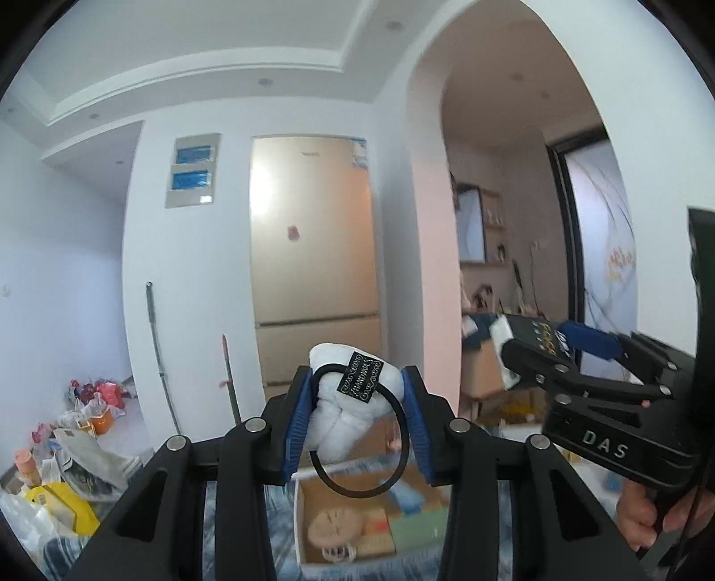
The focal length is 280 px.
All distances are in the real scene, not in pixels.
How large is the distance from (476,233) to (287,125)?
1592mm

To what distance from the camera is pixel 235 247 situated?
1.456m

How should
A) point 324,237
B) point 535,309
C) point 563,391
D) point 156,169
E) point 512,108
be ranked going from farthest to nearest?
point 535,309
point 512,108
point 156,169
point 324,237
point 563,391

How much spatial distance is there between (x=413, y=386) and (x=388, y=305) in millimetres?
1619

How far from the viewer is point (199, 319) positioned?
1.407m

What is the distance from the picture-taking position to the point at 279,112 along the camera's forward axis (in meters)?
1.478

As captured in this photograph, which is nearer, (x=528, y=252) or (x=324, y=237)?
(x=324, y=237)

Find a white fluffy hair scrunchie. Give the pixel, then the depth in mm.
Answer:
(351,403), 107 mm

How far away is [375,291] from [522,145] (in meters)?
1.933

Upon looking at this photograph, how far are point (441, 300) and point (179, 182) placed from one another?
168.7cm

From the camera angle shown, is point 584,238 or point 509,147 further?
point 509,147

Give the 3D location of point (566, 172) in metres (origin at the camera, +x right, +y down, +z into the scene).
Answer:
(1.577, -0.975, 1.445)

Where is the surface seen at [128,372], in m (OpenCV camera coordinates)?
(-2.846, 0.875, 2.446)

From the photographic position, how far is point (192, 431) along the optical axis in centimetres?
138.9

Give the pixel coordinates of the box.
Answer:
(300, 528)

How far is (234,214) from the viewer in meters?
1.443

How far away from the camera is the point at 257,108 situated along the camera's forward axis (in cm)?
143.0

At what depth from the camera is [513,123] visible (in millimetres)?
1541

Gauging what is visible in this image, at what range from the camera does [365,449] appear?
46.14 inches
